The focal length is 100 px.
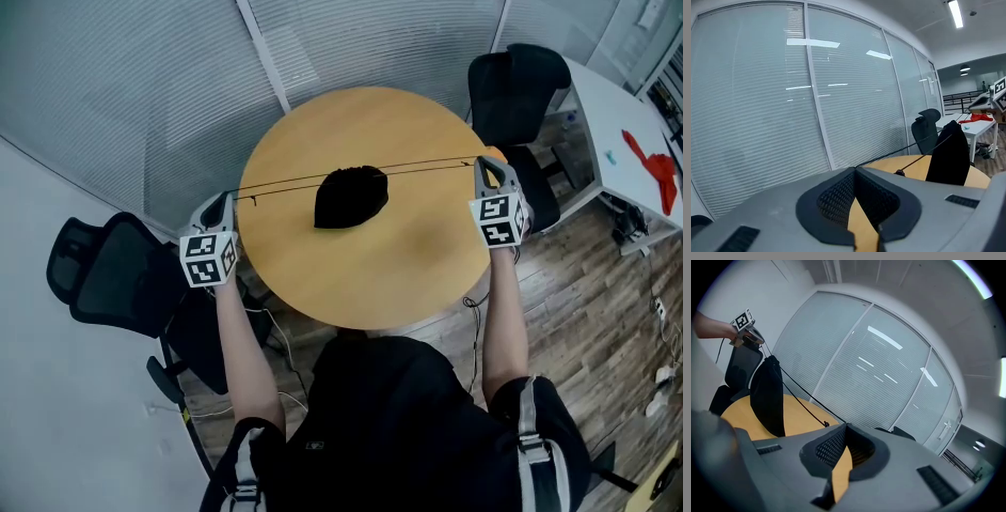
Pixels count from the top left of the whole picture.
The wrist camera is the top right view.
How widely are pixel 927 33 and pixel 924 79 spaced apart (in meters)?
2.04

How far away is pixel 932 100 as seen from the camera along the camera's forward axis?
82.03 inches

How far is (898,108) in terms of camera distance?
47.36 inches

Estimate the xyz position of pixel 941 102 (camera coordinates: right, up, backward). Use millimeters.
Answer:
(3167, 741, -2697)

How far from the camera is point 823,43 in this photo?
683mm

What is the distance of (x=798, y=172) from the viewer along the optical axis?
2.067 ft

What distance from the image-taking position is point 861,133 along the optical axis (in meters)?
0.90

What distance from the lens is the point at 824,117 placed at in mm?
723

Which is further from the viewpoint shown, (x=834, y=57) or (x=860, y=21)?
(x=860, y=21)

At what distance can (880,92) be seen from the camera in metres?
1.02

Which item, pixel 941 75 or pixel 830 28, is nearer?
pixel 830 28

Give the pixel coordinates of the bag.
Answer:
[949,159]

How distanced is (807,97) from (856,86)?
43.5cm

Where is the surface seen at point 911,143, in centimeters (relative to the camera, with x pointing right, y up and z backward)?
(93.7, -27.2, -138.2)

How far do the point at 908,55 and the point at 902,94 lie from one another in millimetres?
970

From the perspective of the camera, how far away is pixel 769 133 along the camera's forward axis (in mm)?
538

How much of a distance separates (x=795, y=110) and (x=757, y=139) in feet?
0.97

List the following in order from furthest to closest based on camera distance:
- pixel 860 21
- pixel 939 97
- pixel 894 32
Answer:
pixel 939 97 > pixel 894 32 > pixel 860 21
